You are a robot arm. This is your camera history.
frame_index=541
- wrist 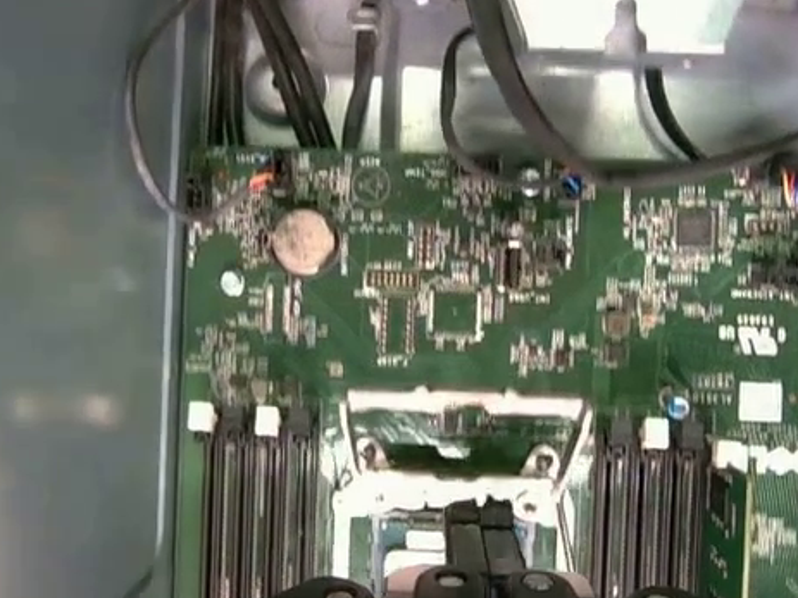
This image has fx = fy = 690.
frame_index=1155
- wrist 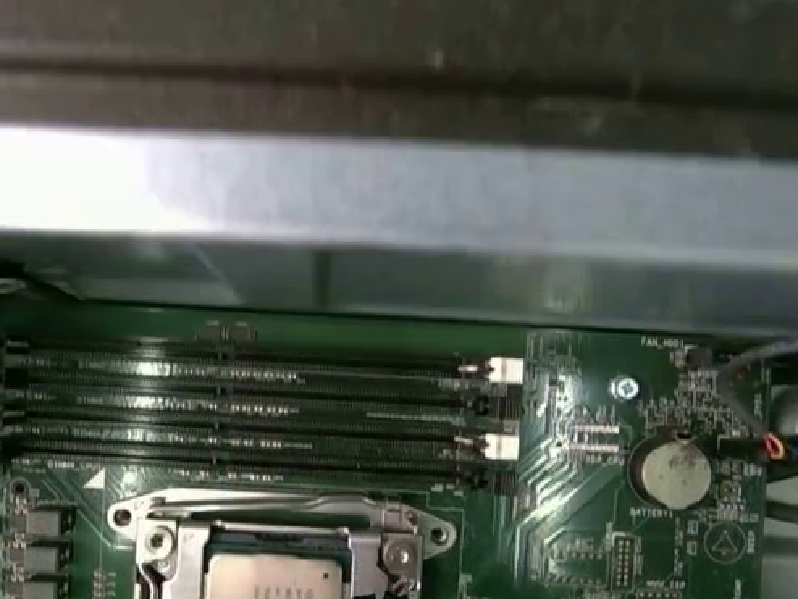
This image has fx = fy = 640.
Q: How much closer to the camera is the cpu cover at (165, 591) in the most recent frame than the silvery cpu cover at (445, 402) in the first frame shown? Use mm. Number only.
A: 33
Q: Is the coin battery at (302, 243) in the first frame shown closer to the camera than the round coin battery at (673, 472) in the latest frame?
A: No
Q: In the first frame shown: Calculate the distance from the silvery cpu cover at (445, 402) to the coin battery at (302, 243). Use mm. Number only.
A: 68
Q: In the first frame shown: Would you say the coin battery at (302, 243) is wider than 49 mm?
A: No
